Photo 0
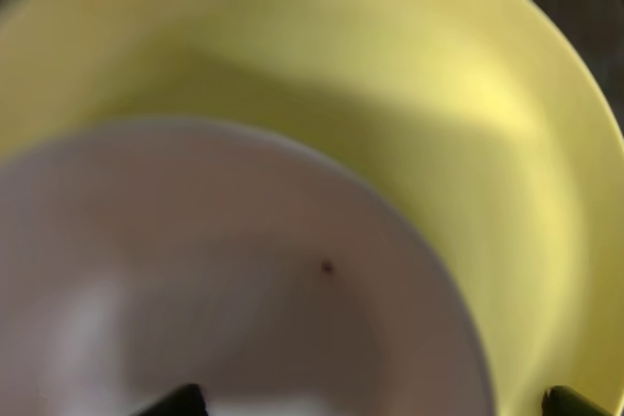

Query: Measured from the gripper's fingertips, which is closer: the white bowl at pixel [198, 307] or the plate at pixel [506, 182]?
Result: The white bowl.
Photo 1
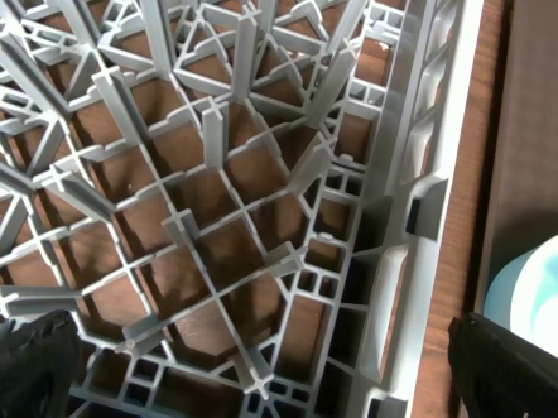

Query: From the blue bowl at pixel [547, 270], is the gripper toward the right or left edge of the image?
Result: Left.
